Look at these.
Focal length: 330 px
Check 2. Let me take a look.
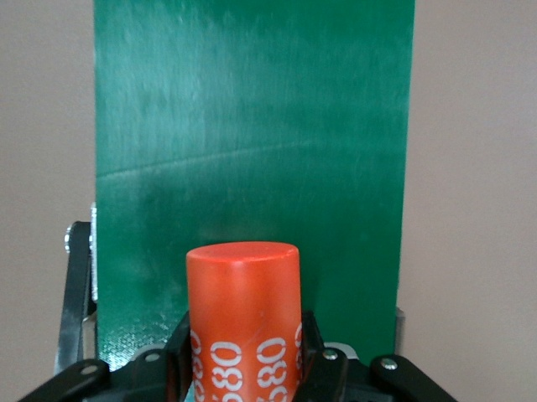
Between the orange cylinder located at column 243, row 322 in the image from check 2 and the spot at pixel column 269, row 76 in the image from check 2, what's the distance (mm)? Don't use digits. one hundred seven millimetres
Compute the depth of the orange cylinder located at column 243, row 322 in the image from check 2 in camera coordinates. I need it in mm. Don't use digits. one hundred sixteen millimetres
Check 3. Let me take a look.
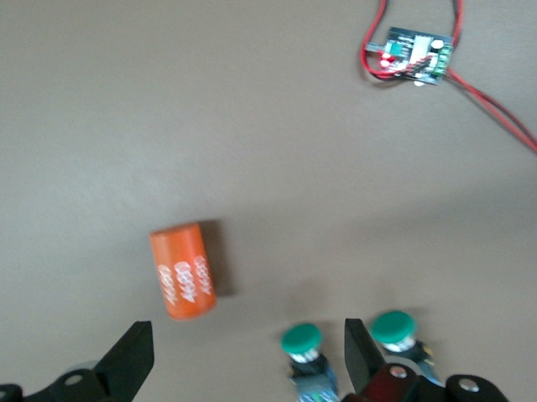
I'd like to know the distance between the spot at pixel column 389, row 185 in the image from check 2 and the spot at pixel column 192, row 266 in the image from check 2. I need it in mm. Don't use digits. one hundred one millimetres
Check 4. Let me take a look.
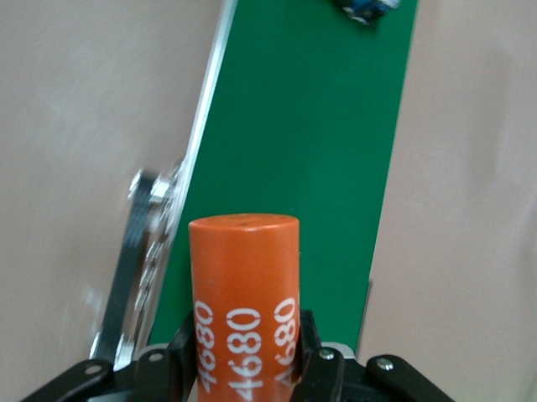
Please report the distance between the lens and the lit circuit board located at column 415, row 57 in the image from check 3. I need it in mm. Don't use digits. two hundred fifty-six millimetres
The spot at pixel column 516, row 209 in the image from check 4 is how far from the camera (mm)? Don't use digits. four hundred fifty-two millimetres
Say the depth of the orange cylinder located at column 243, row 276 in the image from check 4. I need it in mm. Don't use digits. one hundred eleven millimetres
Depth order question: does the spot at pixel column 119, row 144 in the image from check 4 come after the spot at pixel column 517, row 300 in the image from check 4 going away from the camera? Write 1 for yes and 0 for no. 0
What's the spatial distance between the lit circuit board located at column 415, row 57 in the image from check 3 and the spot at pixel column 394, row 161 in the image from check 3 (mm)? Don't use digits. eighty-three millimetres
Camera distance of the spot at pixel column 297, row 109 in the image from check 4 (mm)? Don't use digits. two hundred twenty-four millimetres
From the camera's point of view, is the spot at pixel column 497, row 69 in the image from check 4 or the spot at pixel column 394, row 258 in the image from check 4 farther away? the spot at pixel column 497, row 69 in the image from check 4
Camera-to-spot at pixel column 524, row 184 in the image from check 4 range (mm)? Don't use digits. four hundred sixty-one millimetres
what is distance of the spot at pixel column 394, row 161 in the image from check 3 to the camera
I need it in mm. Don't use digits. two hundred eighty millimetres
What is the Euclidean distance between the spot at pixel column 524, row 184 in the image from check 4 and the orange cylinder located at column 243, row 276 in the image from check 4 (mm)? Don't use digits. five hundred thirteen millimetres
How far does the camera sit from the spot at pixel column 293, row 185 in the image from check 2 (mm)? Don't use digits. one hundred fifty-five millimetres
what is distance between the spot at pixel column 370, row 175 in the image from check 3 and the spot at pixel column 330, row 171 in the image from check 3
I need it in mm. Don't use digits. thirty-five millimetres
